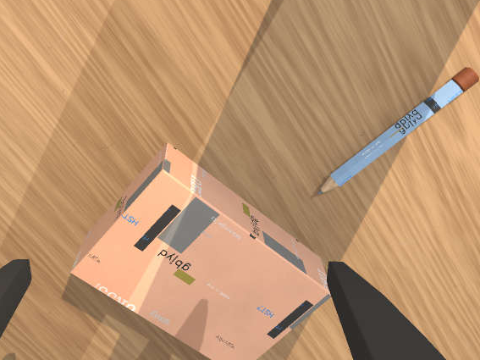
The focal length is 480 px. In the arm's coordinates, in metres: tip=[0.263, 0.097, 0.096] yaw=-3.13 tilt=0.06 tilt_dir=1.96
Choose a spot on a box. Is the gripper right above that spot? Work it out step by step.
Box: pixel (201, 262)
Where the gripper would land: (187, 139)
Offset right in the picture ≈ 0.007 m
Offset up in the picture ≈ -0.053 m
Picture right, in the arm's axes = (cos(yaw), sin(yaw)) = (cos(-3.13), sin(-3.13)) = (-1.000, -0.012)
Picture up, in the arm's axes = (-sin(yaw), cos(yaw)) = (0.012, -1.000)
Move = offset right × picture right + offset up × picture up = 0.007 × (-1.000, -0.012) + (-0.053) × (0.012, -1.000) = (-0.008, 0.053) m
Goal = tip + move = (0.263, 0.097) + (-0.008, 0.053) = (0.255, 0.150) m
Distance to move = √((-0.008)² + 0.053²) = 0.054 m
Lined up (within 0.02 m)? 0.054 ≥ 0.02, so no
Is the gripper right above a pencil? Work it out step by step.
Pencil: pixel (402, 128)
Where the gripper would land: (187, 139)
Offset right in the picture ≈ 0.110 m
Offset up in the picture ≈ 0.010 m
Picture right, in the arm's axes = (cos(yaw), sin(yaw)) = (cos(-3.13), sin(-3.13)) = (-1.000, -0.012)
Picture up, in the arm's axes = (-sin(yaw), cos(yaw)) = (0.012, -1.000)
Move = offset right × picture right + offset up × picture up = 0.110 × (-1.000, -0.012) + 0.010 × (0.012, -1.000) = (-0.110, -0.011) m
Goal = tip + move = (0.263, 0.097) + (-0.110, -0.011) = (0.153, 0.086) m
Distance to move = √((-0.110)² + (-0.011)²) = 0.111 m
Lined up (within 0.02 m)? 0.111 ≥ 0.02, so no
